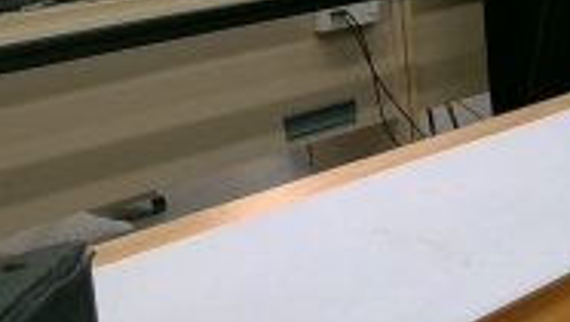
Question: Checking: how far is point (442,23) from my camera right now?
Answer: 1.75 meters

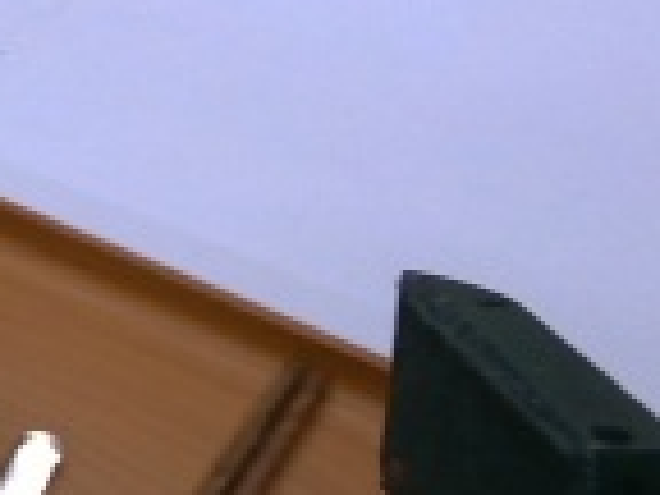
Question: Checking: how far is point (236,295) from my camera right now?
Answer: 0.24 meters

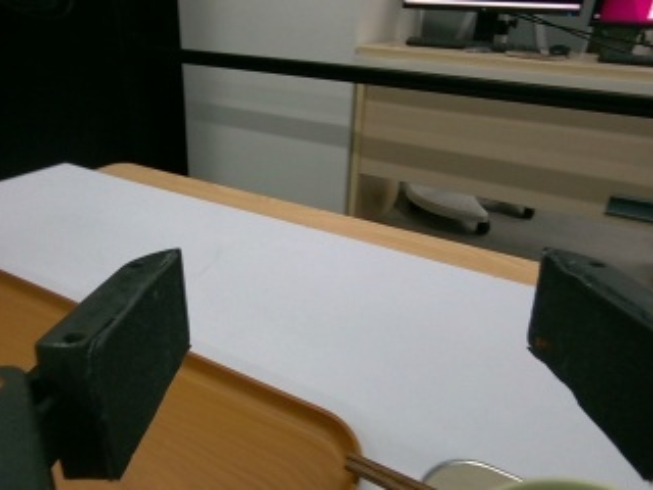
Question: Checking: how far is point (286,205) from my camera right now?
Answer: 0.59 meters

